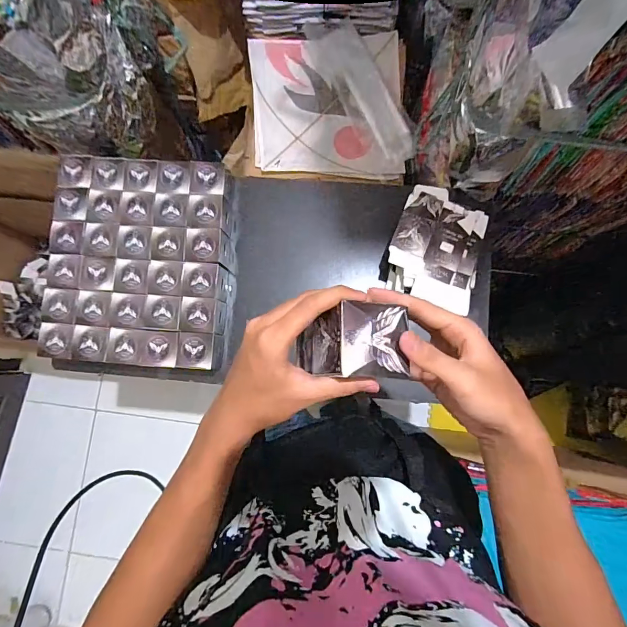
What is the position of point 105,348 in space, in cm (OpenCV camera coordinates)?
(-34.9, 5.9, 65.2)

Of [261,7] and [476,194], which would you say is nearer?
[476,194]

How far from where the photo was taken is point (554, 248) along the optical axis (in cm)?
102.5

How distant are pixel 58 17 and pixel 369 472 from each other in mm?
695

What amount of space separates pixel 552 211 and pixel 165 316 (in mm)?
796

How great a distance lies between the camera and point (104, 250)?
67.7cm

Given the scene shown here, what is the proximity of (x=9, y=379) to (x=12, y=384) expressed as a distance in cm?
2.3

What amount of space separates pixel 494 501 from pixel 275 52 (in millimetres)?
978

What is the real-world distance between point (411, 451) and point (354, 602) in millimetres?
226

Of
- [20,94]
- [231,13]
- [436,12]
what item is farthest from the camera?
[231,13]

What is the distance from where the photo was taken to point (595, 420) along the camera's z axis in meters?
1.214

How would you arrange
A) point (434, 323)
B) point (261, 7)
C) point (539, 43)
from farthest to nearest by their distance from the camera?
point (261, 7) > point (539, 43) > point (434, 323)

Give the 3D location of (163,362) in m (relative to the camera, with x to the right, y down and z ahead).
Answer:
(-0.251, 0.082, 0.650)

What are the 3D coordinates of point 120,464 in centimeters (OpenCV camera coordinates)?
(-73.5, 57.4, 147.9)

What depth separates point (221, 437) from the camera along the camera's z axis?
32.3cm

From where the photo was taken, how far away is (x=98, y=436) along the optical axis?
1.461 metres

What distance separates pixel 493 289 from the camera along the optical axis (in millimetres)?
1267

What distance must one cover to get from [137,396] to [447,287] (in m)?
1.320

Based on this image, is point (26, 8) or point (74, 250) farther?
point (74, 250)

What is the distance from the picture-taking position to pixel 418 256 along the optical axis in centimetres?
62.9

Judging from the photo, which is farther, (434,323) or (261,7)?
(261,7)

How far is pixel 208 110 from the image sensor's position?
1.127 m

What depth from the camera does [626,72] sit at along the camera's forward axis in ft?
1.483
